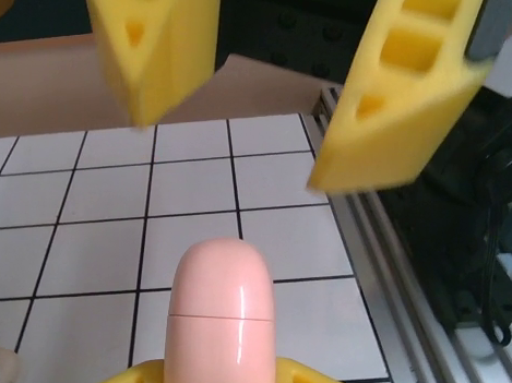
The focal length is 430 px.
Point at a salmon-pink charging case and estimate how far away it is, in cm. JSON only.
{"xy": [219, 338], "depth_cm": 7.1}
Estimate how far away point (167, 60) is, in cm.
10.3
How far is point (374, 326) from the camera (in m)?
0.354
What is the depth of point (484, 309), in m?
0.341
